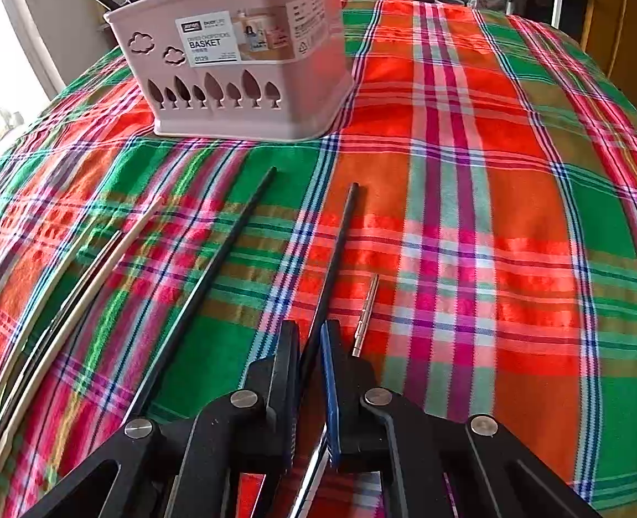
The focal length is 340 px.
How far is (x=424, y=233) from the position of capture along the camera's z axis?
0.491ft

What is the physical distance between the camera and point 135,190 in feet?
0.65

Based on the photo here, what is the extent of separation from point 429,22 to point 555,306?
0.37m

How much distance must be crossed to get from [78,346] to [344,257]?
14.2 centimetres

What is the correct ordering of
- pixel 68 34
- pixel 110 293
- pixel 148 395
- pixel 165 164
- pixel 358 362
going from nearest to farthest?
pixel 358 362 → pixel 148 395 → pixel 110 293 → pixel 165 164 → pixel 68 34

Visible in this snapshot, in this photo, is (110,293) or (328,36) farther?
(328,36)

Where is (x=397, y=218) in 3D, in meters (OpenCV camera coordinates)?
(0.037, -0.019, 0.156)

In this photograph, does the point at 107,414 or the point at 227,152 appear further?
the point at 227,152

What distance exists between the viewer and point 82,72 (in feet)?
3.27

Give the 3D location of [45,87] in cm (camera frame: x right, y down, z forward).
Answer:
(-109.9, -68.0, 90.6)

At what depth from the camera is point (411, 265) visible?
0.466 ft

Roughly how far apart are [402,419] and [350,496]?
0.05 metres

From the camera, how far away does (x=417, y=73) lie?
23.7 centimetres

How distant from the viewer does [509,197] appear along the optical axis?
0.503ft

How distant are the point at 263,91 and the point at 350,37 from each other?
188 millimetres

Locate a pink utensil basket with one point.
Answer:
(243, 63)

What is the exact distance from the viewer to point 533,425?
97 millimetres

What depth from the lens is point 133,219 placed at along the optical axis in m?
0.18
